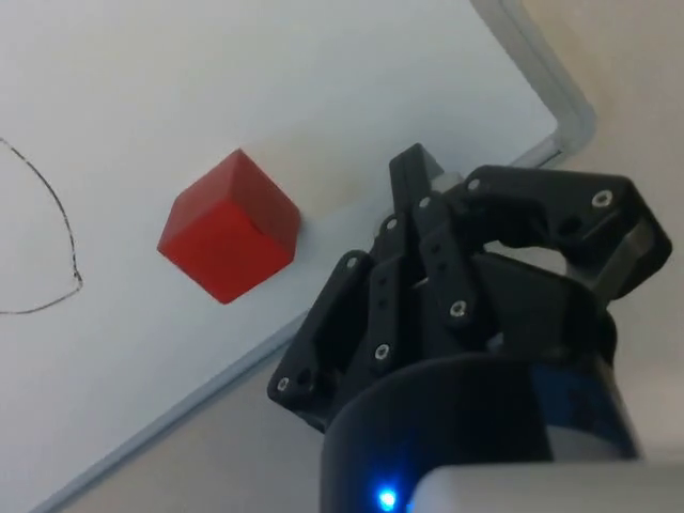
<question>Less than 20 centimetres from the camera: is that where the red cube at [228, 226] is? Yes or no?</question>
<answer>No</answer>
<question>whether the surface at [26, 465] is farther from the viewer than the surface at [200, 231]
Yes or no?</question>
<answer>Yes</answer>
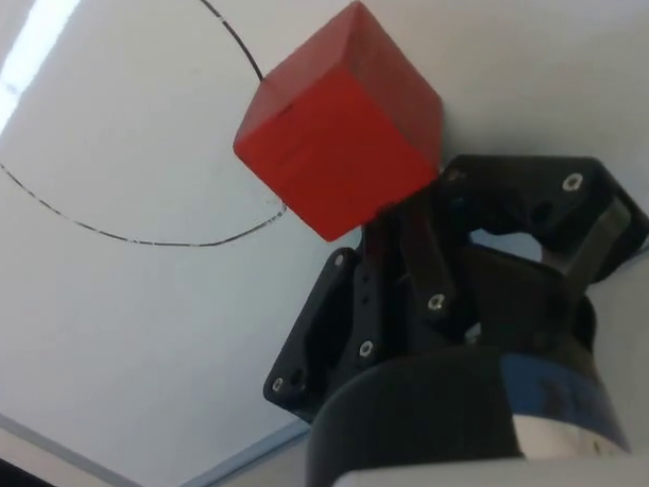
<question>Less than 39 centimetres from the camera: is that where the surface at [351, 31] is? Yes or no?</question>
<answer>Yes</answer>
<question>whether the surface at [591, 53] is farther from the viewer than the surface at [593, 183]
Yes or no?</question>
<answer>Yes</answer>
